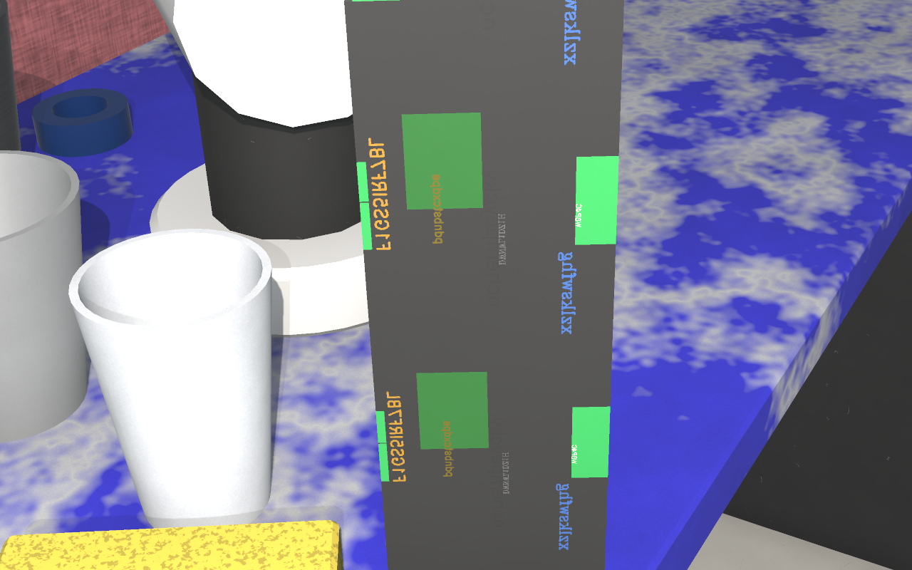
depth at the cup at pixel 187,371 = 0.424 metres
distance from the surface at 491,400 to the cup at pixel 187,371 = 0.100 metres
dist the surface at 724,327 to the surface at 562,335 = 0.208 metres
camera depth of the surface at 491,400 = 0.399 metres
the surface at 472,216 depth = 0.367 metres
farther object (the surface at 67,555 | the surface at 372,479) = the surface at 372,479
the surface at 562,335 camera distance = 0.387 metres
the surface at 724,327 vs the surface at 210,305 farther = the surface at 724,327
